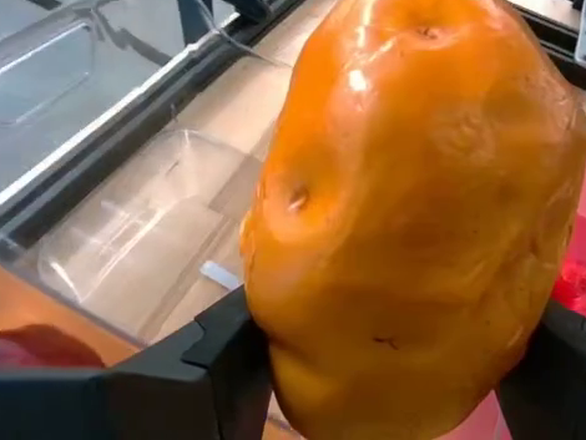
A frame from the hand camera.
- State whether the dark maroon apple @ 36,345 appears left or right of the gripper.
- Left, that's it.
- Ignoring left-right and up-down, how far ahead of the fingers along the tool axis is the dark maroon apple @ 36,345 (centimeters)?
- About 3.4 cm.
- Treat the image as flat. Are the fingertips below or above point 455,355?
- In the image, the fingertips are above point 455,355.
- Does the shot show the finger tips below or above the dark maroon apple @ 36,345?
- In the shot, the finger tips are above the dark maroon apple @ 36,345.
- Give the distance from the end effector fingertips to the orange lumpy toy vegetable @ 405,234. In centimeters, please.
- The orange lumpy toy vegetable @ 405,234 is 5.2 cm away.
